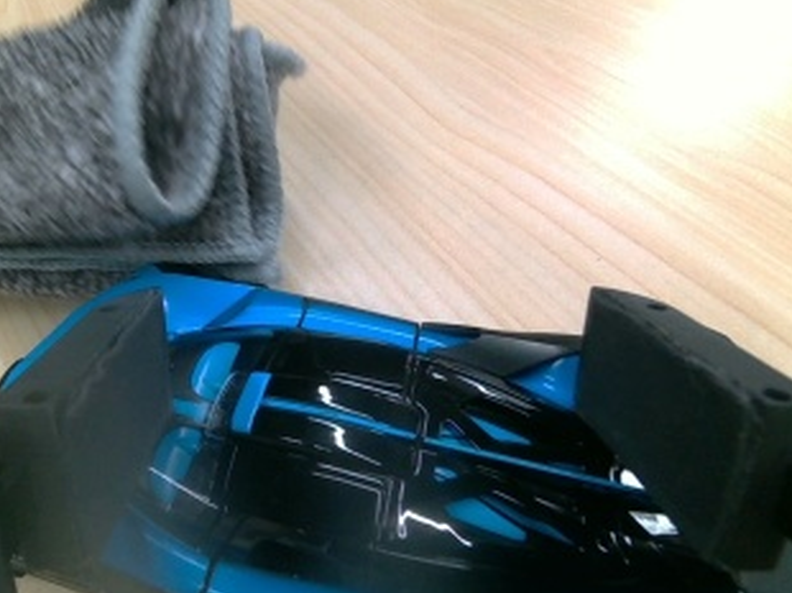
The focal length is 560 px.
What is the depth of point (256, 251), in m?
0.134
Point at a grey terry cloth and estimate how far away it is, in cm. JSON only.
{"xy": [98, 116], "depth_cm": 11.1}
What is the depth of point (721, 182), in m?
0.165
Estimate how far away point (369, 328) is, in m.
0.113
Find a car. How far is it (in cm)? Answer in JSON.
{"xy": [374, 463], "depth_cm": 7.8}
